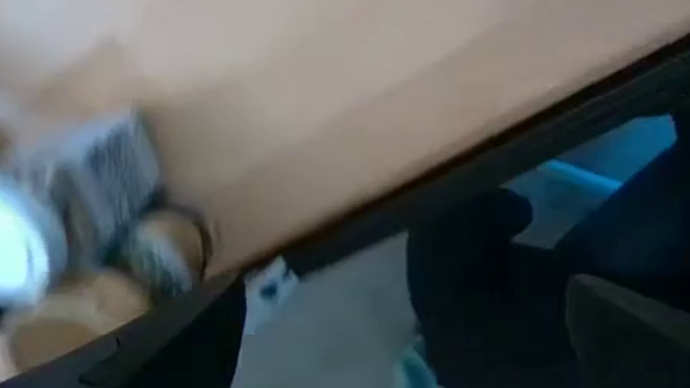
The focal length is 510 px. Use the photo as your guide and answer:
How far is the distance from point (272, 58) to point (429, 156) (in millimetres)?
95

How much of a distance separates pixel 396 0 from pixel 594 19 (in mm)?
92

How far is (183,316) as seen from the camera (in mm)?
81

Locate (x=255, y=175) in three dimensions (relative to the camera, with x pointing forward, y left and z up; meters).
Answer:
(0.284, 0.050, 0.010)

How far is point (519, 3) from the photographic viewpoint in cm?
23.5

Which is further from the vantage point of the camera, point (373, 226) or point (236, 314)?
point (373, 226)

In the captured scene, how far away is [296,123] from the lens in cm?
26.9

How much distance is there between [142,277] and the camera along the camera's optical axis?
0.22 meters

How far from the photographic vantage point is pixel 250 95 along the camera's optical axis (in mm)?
263

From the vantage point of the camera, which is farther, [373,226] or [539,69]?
[373,226]

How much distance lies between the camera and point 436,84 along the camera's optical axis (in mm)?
254

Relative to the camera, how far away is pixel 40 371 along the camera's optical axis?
64 millimetres

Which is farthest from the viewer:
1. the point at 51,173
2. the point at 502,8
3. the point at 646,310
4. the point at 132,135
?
the point at 132,135

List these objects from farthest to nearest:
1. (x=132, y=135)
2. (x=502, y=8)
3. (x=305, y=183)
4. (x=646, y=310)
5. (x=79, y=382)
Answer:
1. (x=305, y=183)
2. (x=132, y=135)
3. (x=502, y=8)
4. (x=646, y=310)
5. (x=79, y=382)

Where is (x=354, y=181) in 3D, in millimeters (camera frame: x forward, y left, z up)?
(282, -5, 7)

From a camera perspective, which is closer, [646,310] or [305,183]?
[646,310]

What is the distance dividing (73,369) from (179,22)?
8.60 inches

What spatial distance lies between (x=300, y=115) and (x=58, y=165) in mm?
115

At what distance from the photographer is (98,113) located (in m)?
0.27

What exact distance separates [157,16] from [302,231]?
0.14m

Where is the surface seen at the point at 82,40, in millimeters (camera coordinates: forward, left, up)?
(257, 132, 77)

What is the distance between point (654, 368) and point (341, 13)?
205mm

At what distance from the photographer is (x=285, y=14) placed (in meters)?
0.24
